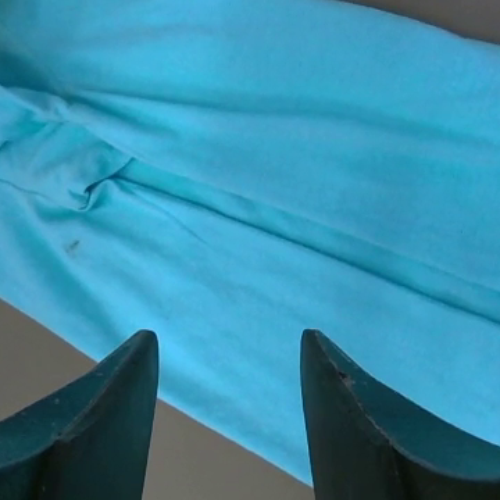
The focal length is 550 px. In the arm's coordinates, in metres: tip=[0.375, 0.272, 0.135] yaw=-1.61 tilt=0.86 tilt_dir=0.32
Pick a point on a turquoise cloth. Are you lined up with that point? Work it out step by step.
Turquoise cloth: at (221, 163)
Spot straight below the gripper: (323, 290)
Gap right in the image ≈ -0.050 m
Gap up in the image ≈ 0.059 m
Image right, in the arm's axes = (cos(yaw), sin(yaw)) = (cos(-1.61), sin(-1.61)) = (-0.039, -0.999)
Image up, in the arm's axes = (-sin(yaw), cos(yaw)) = (0.999, -0.039)
Move = gap right × image right + gap up × image up = -0.050 × (-0.039, -0.999) + 0.059 × (0.999, -0.039) = (0.061, 0.048) m
New position = tip + move = (0.375, 0.272) + (0.061, 0.048) = (0.436, 0.320) m
Distance to move = √(0.061² + 0.048²) = 0.078 m
Lined up (within 0.02 m)? 0.078 ≥ 0.02, so no
